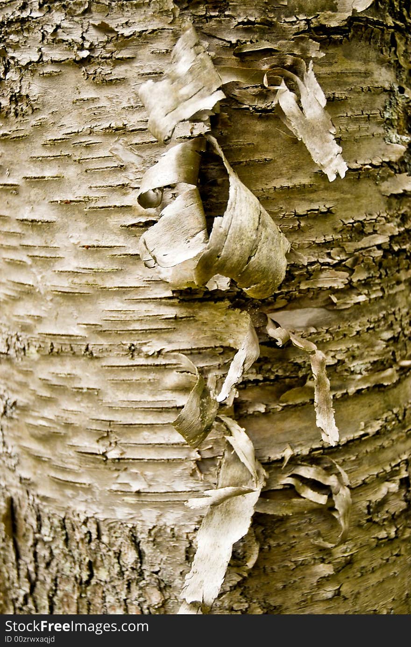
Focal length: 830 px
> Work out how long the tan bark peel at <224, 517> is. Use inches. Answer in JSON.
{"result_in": 4}
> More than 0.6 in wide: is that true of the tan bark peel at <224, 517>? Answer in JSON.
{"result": true}
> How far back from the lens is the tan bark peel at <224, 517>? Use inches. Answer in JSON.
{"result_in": 17}
